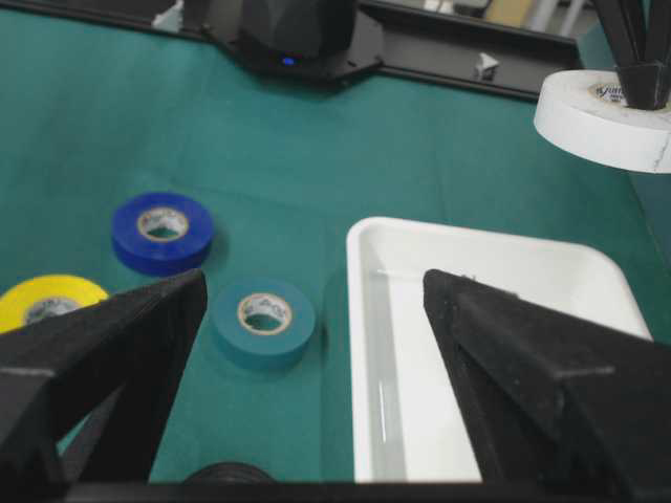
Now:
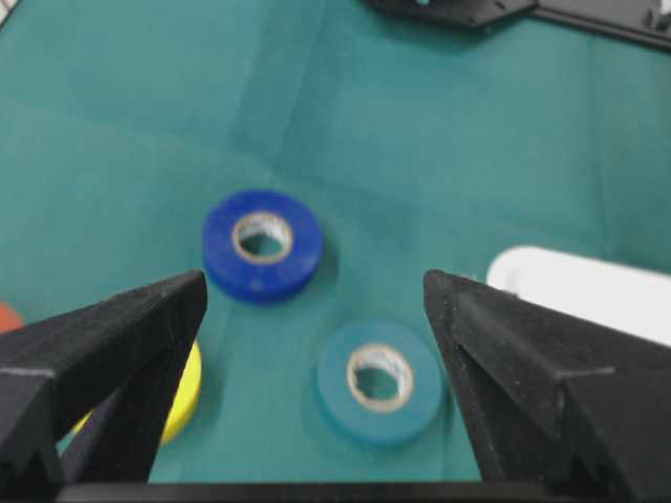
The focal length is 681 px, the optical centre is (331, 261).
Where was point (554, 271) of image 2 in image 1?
[399, 231]
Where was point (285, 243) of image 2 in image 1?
[182, 227]
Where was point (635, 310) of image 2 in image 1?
[470, 261]
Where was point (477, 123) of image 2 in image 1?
[339, 145]
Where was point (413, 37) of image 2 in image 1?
[283, 89]
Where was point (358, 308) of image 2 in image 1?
[246, 274]
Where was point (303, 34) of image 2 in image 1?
[192, 89]
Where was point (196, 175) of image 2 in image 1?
[105, 187]
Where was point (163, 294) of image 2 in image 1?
on the gripper
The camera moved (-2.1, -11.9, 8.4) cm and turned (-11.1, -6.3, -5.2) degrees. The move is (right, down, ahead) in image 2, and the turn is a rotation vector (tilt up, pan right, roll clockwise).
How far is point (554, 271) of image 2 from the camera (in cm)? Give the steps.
Match in image 1: (399, 231)
Lens distortion: small
Corrected for the turn = (399, 231) rotated by (11.1, 6.3, 5.2) degrees = (488, 104)
Parallax in y = 104 - 271 = -167 px
Pixels from centre = 104 - 261 = -157 px
Depth = (focal length * move down - pixels from centre * move ahead) / parallax = (681 * (-11.9) - (-157) * 8.4) / (-167) = (-8103.9 - (-1318.8)) / (-167) = -6785.1 / (-167) = 40.6 cm
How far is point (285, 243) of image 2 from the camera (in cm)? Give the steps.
Match in image 1: (182, 227)
Lens distortion: small
Corrected for the turn = (182, 227) rotated by (11.1, 6.3, 5.2) degrees = (265, 83)
Parallax in y = 83 - 243 = -160 px
Pixels from centre = 83 - 261 = -178 px
Depth = (focal length * move down - pixels from centre * move ahead) / parallax = (681 * (-11.9) - (-178) * 8.4) / (-160) = (-8103.9 - (-1495.2)) / (-160) = -6608.7 / (-160) = 41.3 cm
